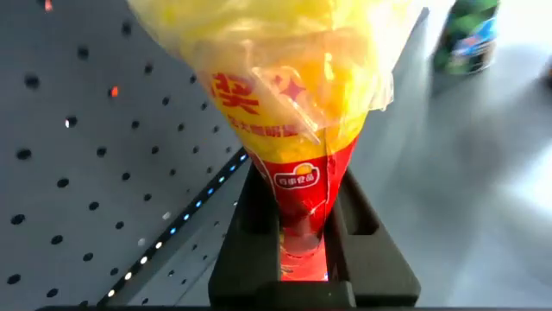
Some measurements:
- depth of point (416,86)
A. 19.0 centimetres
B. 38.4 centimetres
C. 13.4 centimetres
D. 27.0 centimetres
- B.
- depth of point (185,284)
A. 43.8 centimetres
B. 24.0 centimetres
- B.
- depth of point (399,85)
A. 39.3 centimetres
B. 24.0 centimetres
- A.
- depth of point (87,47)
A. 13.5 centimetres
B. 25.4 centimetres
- A.
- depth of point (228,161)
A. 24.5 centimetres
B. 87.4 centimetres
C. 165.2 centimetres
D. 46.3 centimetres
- A.
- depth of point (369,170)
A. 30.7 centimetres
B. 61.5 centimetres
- A.
